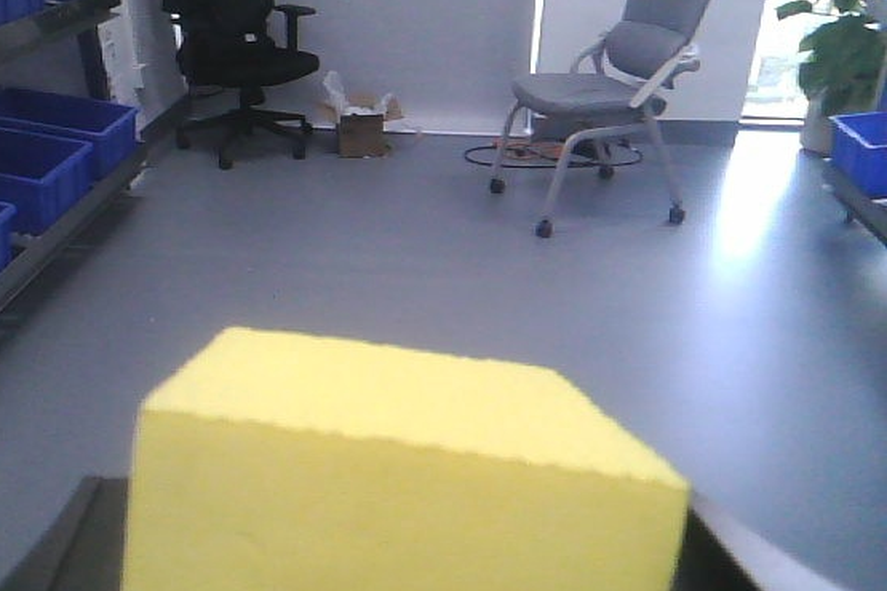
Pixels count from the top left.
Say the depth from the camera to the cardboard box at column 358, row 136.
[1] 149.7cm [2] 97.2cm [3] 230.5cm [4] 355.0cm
4

